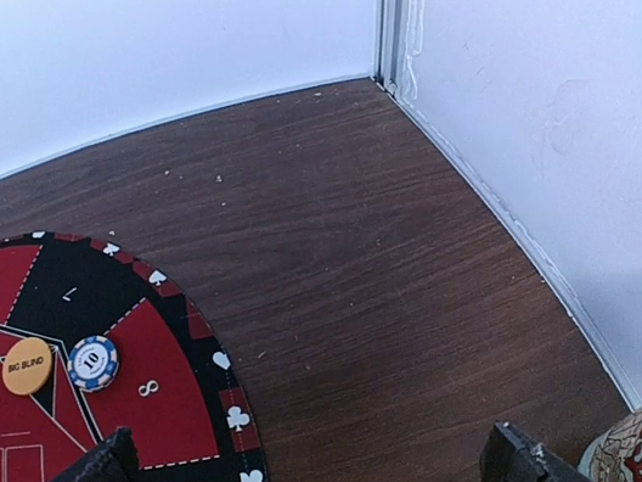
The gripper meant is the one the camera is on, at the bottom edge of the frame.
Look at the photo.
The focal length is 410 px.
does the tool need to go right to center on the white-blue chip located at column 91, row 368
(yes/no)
No.
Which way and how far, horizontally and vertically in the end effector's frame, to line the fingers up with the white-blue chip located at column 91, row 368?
It's 15.0 centimeters left and 9.5 centimeters down in the gripper's frame.
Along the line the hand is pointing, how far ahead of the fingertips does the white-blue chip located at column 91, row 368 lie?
Around 12.8 centimeters forward.
